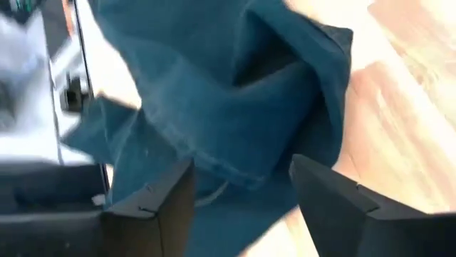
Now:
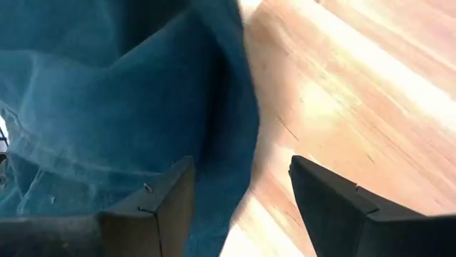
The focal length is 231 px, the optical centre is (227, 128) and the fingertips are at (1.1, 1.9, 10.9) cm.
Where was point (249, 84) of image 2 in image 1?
[340, 130]
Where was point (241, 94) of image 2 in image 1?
[330, 133]
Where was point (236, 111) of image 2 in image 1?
[320, 140]
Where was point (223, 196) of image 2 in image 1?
[284, 198]
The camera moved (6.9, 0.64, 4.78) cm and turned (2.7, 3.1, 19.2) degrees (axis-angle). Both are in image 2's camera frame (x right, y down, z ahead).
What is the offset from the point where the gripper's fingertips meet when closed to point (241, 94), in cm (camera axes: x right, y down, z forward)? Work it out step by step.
Same point in image 1: (330, 133)
Lens distortion: small
Corrected for the turn = (330, 133) rotated by (-2.7, -3.1, -19.2) degrees = (313, 112)
Parallax in x = 313 - 241 = 72 px
Pixels from centre = 313 - 227 = 86 px
Depth = (focal length * move right - pixels from centre * move ahead) / parallax = (231 * 6.9 - 86 * 4.78) / 72 = (1593.9 - 411.08) / 72 = 1182.82 / 72 = 16.4 cm
Right of the camera = (x - centre x) * depth / focal length = (241 - 227) * 16.4 / 231 = 1.0 cm
Down from the camera = (y - centre y) * depth / focal length = (94 - 128) * 16.4 / 231 = -2.4 cm
Offset = (right, down, depth) - fingertips = (1.0, -2.4, 16.4) - (1.1, 1.9, 10.9) = (-0.1, -4.3, 5.5) cm
Would closing now pinch that exact spot? no
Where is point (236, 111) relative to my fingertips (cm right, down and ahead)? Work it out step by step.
Same point in image 1: (320, 140)
Lens distortion: small
Corrected for the turn = (320, 140) rotated by (-2.7, -3.1, -19.2) degrees = (307, 122)
Parallax in x = 307 - 236 = 71 px
Pixels from centre = 307 - 227 = 80 px
Depth = (focal length * move right - pixels from centre * move ahead) / parallax = (231 * 6.9 - 80 * 4.78) / 71 = (1593.9 - 382.4) / 71 = 1211.5 / 71 = 17.1 cm
Right of the camera = (x - centre x) * depth / focal length = (236 - 227) * 17.1 / 231 = 0.7 cm
Down from the camera = (y - centre y) * depth / focal length = (111 - 128) * 17.1 / 231 = -1.3 cm
Offset = (right, down, depth) - fingertips = (0.7, -1.3, 17.1) - (1.1, 1.9, 10.9) = (-0.4, -3.2, 6.2) cm
Would closing now pinch that exact spot? no
